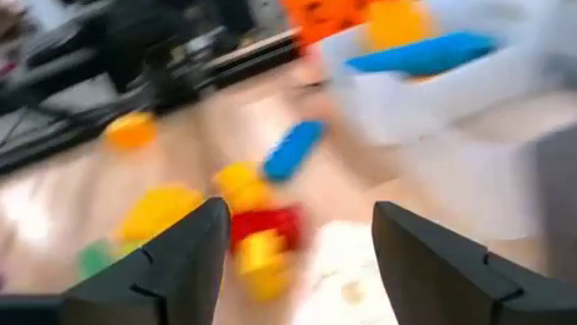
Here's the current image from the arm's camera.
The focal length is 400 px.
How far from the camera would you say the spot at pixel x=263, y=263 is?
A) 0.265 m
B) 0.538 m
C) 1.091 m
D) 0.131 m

A

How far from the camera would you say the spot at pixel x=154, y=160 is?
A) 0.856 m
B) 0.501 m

B

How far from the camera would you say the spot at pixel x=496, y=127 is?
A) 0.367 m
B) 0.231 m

A

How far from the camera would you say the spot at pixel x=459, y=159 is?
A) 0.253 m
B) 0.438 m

A

